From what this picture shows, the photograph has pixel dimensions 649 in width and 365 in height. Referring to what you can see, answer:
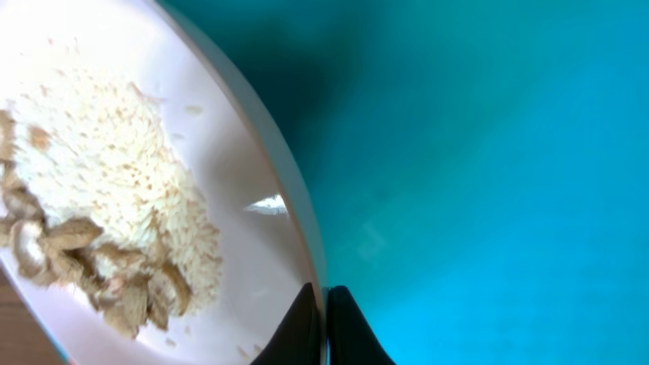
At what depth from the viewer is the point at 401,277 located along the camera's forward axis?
0.564 feet

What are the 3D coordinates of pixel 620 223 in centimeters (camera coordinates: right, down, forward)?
(13.1, 1.8, 14.5)

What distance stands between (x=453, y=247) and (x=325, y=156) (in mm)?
77

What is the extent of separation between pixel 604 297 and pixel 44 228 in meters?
0.24

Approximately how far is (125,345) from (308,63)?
14.0 centimetres

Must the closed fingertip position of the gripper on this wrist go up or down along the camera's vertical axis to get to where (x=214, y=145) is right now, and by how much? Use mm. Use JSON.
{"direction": "up", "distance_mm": 44}

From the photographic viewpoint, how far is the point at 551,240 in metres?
0.15

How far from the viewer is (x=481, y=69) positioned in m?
0.13

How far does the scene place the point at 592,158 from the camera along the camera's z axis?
0.445 ft

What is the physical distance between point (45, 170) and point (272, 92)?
8.5cm

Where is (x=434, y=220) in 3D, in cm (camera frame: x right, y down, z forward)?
(5.2, 1.7, 15.6)

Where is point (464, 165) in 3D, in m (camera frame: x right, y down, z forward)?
(0.061, -0.008, 0.144)

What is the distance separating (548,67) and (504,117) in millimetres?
23

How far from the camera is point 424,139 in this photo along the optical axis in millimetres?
142

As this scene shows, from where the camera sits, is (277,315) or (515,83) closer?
(277,315)

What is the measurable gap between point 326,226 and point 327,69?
0.07m

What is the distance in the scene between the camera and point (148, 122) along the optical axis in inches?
3.54

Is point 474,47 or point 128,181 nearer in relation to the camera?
point 128,181

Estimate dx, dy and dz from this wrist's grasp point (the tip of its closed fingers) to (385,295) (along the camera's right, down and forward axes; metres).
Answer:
(0.033, 0.027, 0.083)

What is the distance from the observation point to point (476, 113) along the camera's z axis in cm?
13.4

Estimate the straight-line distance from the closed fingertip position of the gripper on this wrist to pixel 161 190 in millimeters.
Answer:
58

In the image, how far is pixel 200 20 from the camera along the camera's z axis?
13.4 centimetres

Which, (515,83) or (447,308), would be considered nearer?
(515,83)

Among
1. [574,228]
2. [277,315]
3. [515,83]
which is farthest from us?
[574,228]

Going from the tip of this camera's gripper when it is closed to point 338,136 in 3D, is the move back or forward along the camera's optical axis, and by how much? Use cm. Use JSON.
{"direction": "forward", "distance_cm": 5.0}

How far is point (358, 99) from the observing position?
0.454 ft

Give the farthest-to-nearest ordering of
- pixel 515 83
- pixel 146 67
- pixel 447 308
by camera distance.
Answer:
pixel 447 308 → pixel 515 83 → pixel 146 67
